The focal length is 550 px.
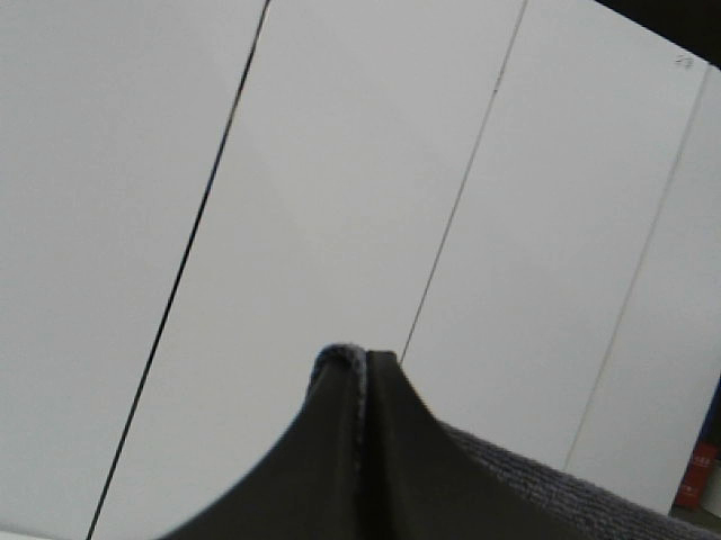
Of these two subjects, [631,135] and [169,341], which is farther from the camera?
[631,135]

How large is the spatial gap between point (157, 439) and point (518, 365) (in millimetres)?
625

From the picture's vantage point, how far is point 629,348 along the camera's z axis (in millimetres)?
1125

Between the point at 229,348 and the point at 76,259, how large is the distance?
0.237 m

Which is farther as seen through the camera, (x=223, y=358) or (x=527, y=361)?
(x=527, y=361)

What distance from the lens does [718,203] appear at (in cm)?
116.6

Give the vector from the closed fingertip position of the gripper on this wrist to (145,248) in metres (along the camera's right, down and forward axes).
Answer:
(-0.287, -0.028, 0.633)

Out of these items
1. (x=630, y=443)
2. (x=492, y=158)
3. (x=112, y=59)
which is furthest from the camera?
(x=630, y=443)

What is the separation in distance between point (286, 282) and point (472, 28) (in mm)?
500

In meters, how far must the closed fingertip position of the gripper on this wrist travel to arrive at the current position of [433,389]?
0.883

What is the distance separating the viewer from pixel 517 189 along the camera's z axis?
96.7cm

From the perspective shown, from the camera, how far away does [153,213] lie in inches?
29.57

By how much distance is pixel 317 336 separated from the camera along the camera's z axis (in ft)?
2.825

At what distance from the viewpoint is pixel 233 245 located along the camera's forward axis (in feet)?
2.598

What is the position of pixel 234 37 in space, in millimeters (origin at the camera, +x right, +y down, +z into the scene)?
(-167, -281, 756)

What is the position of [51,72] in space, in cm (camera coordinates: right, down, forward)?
(-37.6, -21.1, 68.7)

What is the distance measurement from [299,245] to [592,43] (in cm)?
63.2

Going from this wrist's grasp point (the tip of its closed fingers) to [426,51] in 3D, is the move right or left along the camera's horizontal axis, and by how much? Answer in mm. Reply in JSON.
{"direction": "right", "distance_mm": 105}

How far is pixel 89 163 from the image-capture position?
714 millimetres

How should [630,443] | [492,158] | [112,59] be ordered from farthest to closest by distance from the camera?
[630,443] → [492,158] → [112,59]

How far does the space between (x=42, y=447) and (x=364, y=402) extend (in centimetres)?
81.3

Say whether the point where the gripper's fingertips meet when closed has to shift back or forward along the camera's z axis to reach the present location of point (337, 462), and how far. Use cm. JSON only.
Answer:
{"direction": "back", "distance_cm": 4.5}

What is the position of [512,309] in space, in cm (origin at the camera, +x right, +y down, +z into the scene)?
(27.5, 11.7, 100.0)

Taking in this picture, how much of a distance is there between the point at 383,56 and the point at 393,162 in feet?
0.521

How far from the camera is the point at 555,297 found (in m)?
1.034

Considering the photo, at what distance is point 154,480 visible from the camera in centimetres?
80.2

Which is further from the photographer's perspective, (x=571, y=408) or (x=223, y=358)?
(x=571, y=408)
